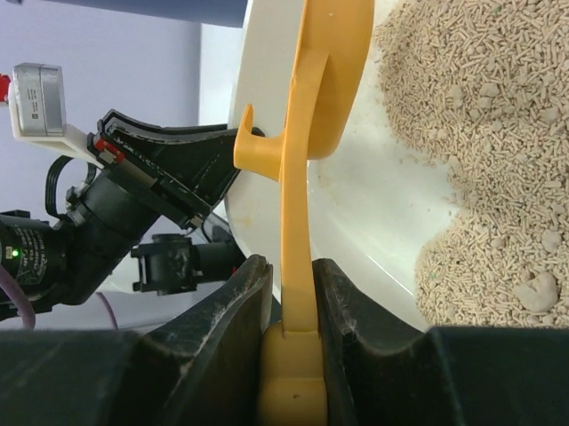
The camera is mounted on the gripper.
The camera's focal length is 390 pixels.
(1) In this image, which is closer: point 438,319 or the granules seen at 547,106?
Solution: granules seen at 547,106
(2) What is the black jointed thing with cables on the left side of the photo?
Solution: It is another robot arm with a black gripper.
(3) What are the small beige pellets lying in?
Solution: A white container
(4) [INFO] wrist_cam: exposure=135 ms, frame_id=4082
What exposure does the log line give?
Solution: 135 ms
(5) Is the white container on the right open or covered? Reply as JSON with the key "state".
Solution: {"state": "open"}
